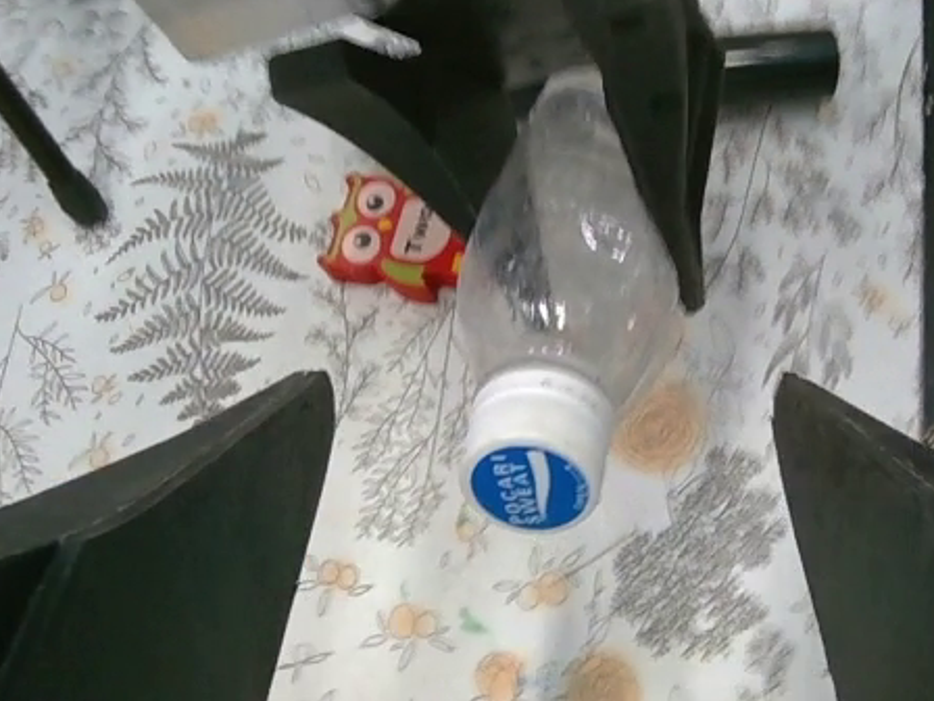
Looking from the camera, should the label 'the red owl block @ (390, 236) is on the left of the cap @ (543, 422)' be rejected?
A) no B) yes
A) no
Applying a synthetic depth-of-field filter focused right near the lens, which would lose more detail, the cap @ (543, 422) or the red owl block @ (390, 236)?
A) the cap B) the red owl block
B) the red owl block
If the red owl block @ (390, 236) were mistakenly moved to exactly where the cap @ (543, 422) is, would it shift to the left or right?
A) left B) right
B) right
